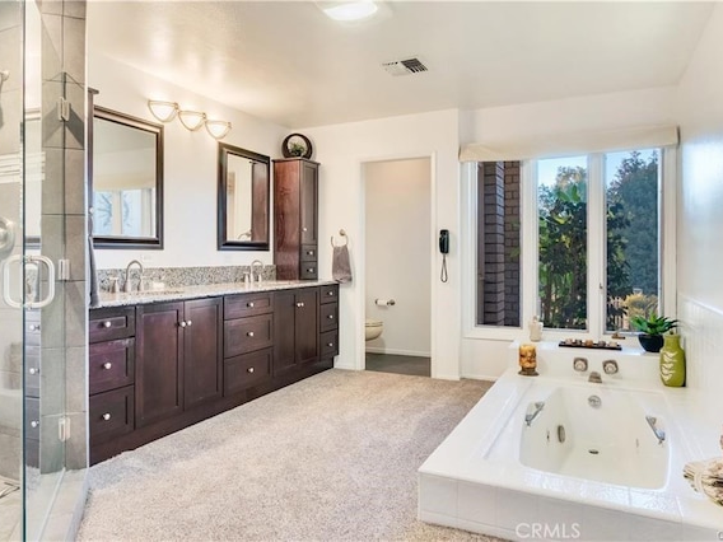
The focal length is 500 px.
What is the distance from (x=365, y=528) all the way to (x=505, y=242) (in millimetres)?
3276

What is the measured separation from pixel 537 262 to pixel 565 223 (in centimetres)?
42

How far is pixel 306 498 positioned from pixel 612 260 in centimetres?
335

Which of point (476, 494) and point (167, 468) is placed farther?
point (167, 468)

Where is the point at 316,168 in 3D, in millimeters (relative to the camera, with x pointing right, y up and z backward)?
(-473, 1068, -5180)

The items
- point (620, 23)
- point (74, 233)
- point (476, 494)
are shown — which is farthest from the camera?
point (620, 23)

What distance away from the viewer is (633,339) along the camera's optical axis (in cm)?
418

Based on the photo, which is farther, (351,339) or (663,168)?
(351,339)

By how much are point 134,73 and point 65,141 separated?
146 centimetres

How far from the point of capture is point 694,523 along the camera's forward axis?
1.63 meters

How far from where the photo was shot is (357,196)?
16.7 ft

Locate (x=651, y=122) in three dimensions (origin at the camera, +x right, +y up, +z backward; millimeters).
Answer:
(2341, 1201, -4100)

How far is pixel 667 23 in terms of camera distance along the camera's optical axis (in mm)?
2922

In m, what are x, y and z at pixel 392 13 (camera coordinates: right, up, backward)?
(0.17, 1.42, -2.76)

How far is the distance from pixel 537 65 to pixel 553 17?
0.75 metres

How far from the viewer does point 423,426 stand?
3306 millimetres

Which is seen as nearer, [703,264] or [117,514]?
[117,514]

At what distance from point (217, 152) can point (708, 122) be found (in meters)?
3.53

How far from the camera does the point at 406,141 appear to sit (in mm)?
4815

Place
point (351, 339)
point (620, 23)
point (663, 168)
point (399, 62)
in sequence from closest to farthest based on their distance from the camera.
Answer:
point (620, 23)
point (399, 62)
point (663, 168)
point (351, 339)

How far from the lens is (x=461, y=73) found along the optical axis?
3.70 metres

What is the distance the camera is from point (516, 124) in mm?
4561

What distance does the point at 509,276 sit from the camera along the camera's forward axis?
186 inches
